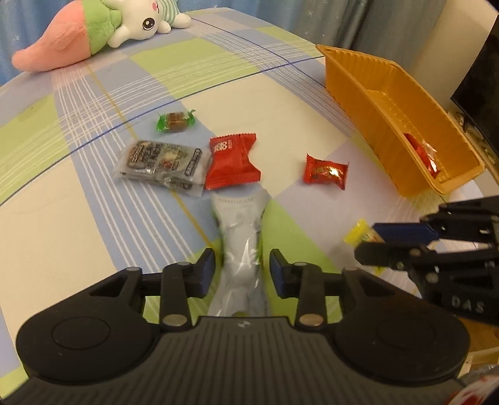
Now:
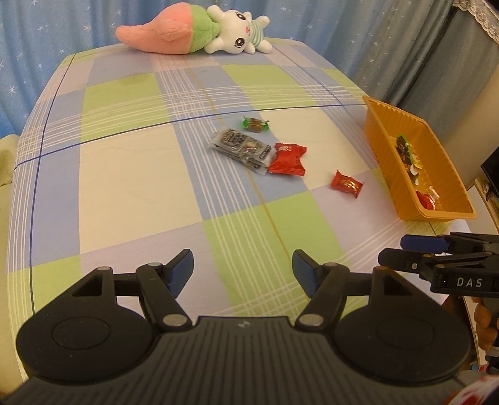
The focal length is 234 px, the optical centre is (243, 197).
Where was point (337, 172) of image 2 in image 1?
[308, 156]
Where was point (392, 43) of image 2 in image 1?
out of view
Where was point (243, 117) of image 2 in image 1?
[158, 115]
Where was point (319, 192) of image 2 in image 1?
[289, 196]
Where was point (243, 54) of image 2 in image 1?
[157, 36]
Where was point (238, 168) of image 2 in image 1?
[162, 196]
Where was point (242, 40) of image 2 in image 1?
[151, 21]
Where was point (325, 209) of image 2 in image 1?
[303, 221]
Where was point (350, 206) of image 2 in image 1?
[337, 203]
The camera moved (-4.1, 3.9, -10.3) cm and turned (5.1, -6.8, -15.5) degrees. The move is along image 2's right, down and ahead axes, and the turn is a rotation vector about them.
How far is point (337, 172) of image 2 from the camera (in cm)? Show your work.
In image 1: (308, 156)
Lens distortion: too large to triangulate
Depth ≈ 32.4 cm
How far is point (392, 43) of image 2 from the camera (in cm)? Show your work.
In image 1: out of view, so can't triangulate
Depth ≈ 88.4 cm
